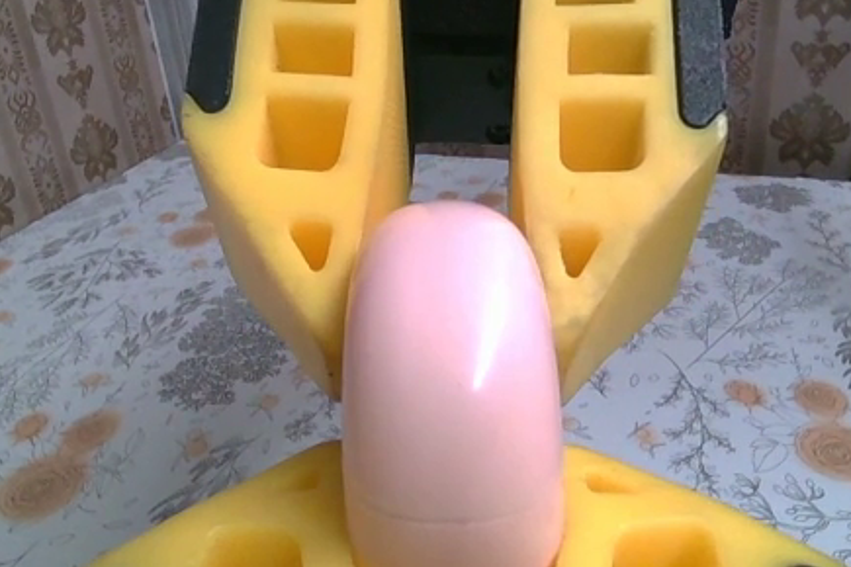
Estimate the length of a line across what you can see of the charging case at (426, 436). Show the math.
Actual size: about 1.9 cm
Endpoints: (343, 436), (562, 436)
Size in pixels = 562 - 343 = 219 px
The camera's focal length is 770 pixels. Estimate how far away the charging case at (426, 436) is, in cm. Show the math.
Depth = focal length * actual size / size in pixels = 770 * 1.9 / 219 = 6.7 cm
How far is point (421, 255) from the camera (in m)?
0.071
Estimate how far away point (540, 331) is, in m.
0.069
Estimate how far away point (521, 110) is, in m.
0.093
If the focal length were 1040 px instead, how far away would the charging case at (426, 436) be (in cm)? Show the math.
Depth = focal length * actual size / size in pixels = 1040 * 1.9 / 219 = 9.0 cm
